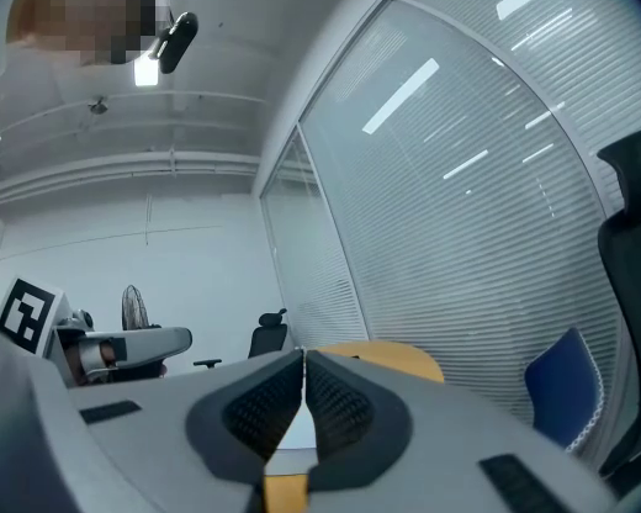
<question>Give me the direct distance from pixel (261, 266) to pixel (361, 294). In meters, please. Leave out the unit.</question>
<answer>1.40</answer>
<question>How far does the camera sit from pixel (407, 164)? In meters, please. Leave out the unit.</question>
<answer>0.71</answer>
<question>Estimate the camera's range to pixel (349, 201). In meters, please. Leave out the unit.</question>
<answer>1.01</answer>
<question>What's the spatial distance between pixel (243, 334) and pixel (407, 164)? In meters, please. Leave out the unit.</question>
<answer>1.97</answer>
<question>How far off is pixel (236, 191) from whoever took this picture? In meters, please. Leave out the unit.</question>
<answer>2.29</answer>
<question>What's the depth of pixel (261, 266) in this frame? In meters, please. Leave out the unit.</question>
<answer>2.08</answer>
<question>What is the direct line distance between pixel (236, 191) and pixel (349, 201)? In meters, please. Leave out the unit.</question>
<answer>1.90</answer>
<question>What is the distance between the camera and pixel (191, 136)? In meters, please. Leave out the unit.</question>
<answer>1.92</answer>
